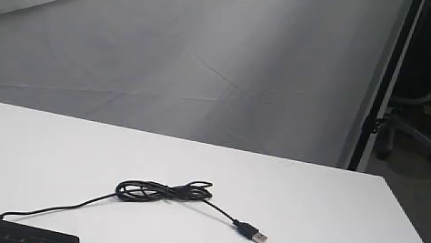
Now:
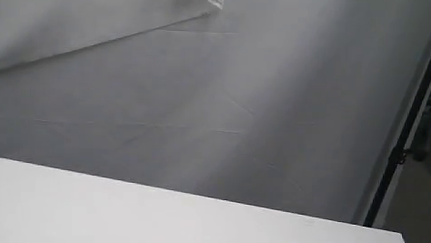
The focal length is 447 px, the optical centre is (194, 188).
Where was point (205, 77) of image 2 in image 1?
[176, 39]
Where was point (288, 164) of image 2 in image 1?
[261, 135]
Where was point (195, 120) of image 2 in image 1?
[166, 86]
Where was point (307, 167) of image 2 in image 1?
[280, 139]
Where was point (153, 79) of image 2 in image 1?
[121, 40]
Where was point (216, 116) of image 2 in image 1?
[188, 82]
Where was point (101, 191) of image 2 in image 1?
[63, 125]
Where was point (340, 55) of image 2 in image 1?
[315, 19]
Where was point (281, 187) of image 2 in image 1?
hidden
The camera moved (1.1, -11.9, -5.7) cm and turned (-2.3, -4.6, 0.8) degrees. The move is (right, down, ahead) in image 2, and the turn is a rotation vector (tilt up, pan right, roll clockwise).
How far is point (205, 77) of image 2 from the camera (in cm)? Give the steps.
In image 1: (176, 39)
Lens distortion: small
Corrected for the turn = (176, 39) rotated by (2.3, 4.6, -0.8) degrees = (210, 19)
Shift in y = 19 − 77 = -58 px
Pixels from centre = 19 − 188 = -169 px
Depth = (focal length × move down − pixels from centre × move ahead) / shift = (447 × (-11.9) − (-169) × (-5.7)) / (-58) = (-5319.3 − 963.3) / (-58) = -6282.6 / (-58) = 108.3 cm
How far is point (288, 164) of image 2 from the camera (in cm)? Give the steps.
In image 1: (261, 135)
Lens distortion: small
Corrected for the turn = (261, 135) rotated by (2.3, 4.6, -0.8) degrees = (298, 115)
Shift in y = 115 − 164 = -49 px
Pixels from centre = 115 − 188 = -73 px
Depth = (focal length × move down − pixels from centre × move ahead) / shift = (447 × (-11.9) − (-73) × (-5.7)) / (-49) = (-5319.3 − 416.1) / (-49) = -5735.4 / (-49) = 117.0 cm
